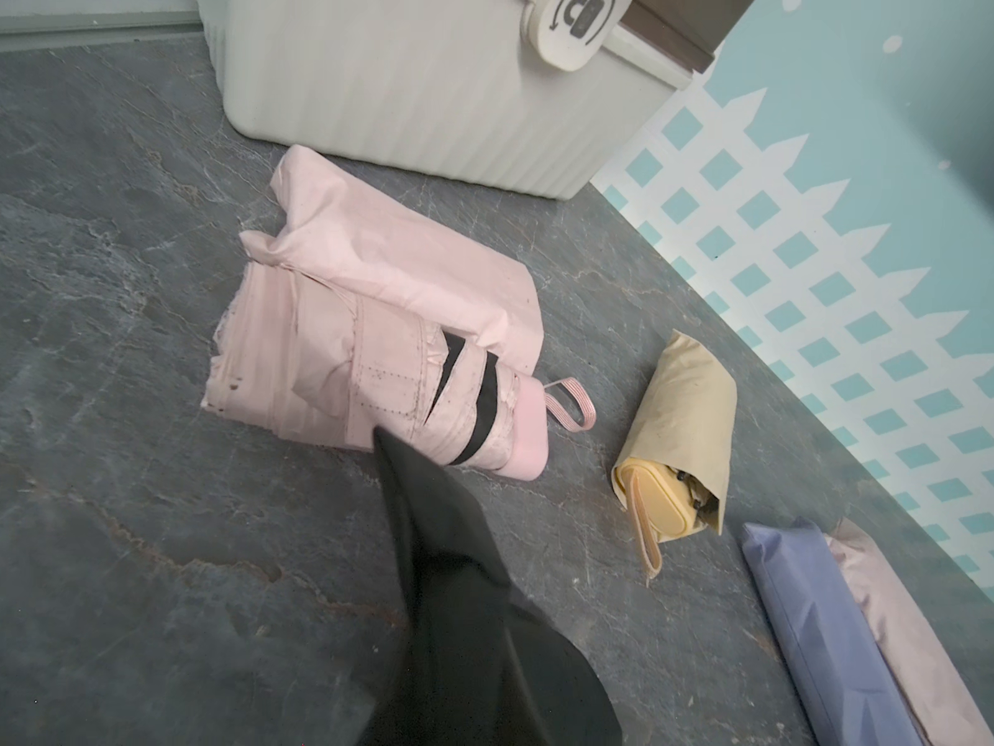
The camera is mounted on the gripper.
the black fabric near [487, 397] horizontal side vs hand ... Right
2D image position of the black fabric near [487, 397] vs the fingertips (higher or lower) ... Higher
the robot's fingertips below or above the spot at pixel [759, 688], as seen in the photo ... Above
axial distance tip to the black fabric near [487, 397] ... 9.9 cm
